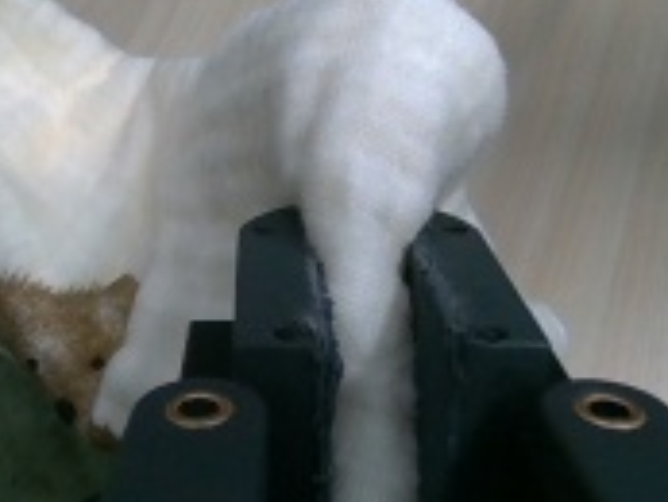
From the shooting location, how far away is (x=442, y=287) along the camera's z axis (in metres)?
0.087

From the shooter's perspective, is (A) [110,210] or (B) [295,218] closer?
(B) [295,218]

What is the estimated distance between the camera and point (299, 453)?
80mm

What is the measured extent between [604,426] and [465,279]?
23 millimetres

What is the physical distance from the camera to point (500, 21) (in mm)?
429

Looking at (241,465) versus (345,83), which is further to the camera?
(345,83)

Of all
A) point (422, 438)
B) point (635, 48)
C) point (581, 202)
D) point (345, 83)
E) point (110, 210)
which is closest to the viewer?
point (422, 438)

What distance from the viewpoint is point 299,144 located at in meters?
0.108

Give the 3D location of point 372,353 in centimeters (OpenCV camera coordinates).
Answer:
(0.4, 1.1, 9.5)

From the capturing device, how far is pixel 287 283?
0.088 m

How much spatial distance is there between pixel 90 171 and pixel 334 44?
0.067 m

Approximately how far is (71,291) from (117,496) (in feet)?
0.310

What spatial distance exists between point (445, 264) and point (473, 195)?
0.283m

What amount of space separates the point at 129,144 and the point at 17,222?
0.085 ft

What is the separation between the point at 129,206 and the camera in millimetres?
157

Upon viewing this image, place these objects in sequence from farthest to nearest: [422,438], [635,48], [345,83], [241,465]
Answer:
[635,48] > [345,83] > [422,438] > [241,465]

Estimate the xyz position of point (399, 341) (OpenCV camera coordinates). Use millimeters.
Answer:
(7, 10, 96)

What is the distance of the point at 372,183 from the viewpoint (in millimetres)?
100

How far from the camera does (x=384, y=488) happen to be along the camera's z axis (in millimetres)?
91

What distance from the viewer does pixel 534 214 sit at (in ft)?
1.200

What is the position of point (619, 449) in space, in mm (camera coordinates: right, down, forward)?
(22, 16, 68)
